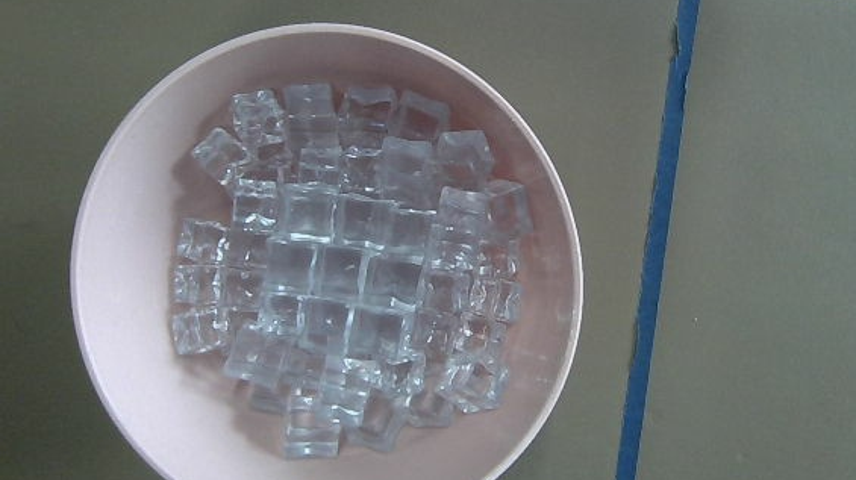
[request] What's the minimum gripper opening that fits around the ice located at (418, 118)?
A: 2.5 cm
B: 4.3 cm
[reply] A: 2.5 cm
[request] From this vantage point, how far off is the pink bowl?
A: 31.3 cm
B: 59.9 cm
C: 114.8 cm
[reply] A: 31.3 cm
